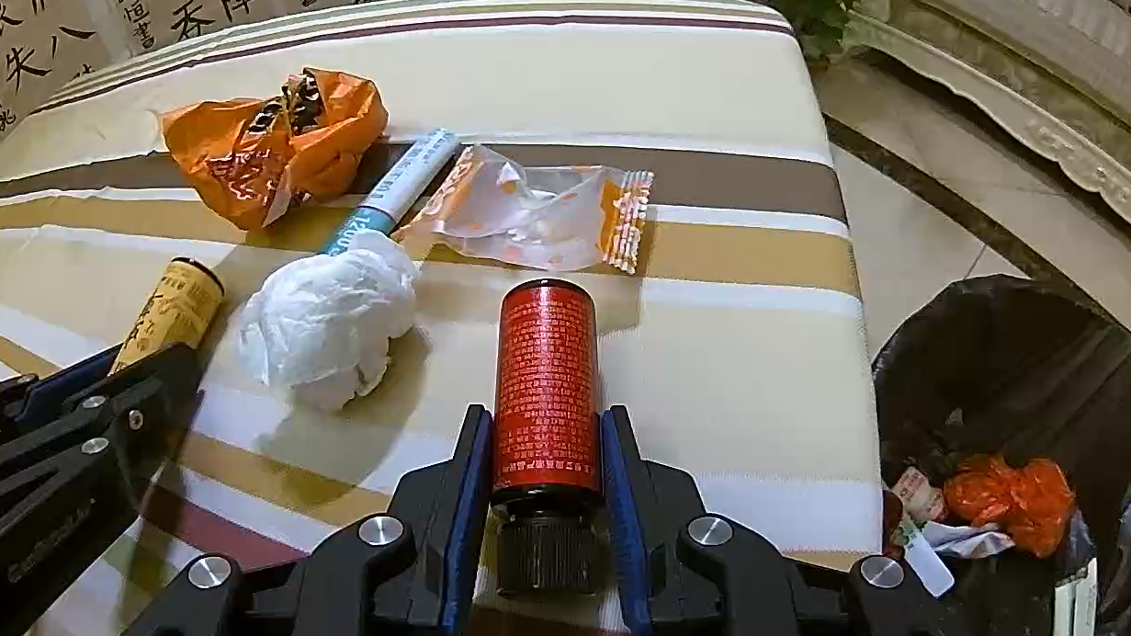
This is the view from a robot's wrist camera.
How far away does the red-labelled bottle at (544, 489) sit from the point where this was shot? roughly 10.2cm
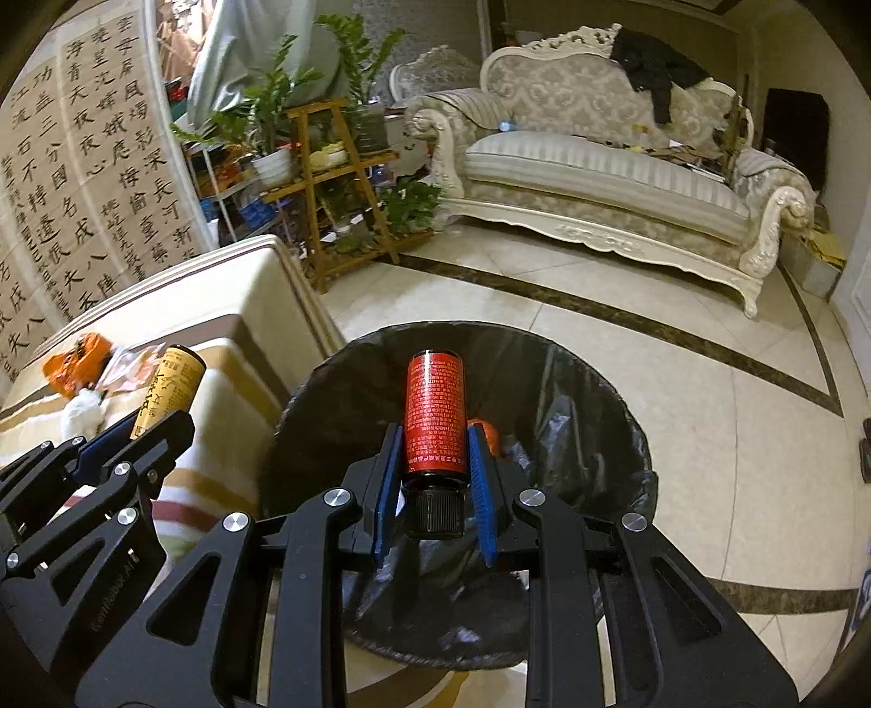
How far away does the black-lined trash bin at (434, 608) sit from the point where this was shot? roughly 16.7cm
